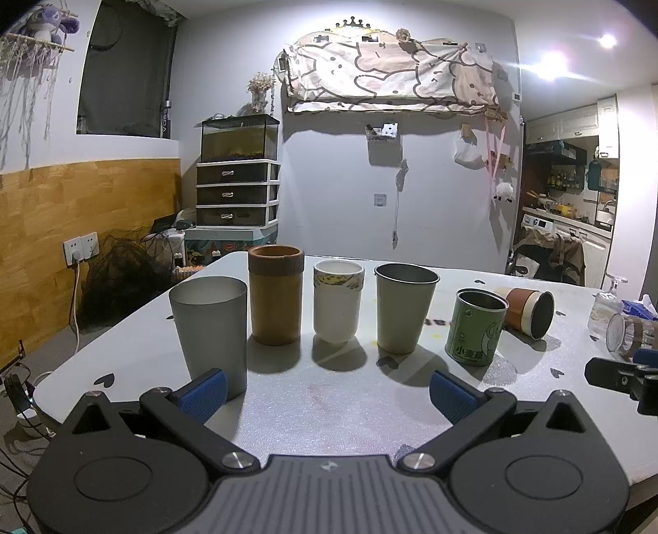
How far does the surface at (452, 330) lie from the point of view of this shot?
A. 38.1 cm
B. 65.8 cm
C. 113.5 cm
A
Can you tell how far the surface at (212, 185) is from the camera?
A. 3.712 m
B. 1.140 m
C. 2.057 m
B
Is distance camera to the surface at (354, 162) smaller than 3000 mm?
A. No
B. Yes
B
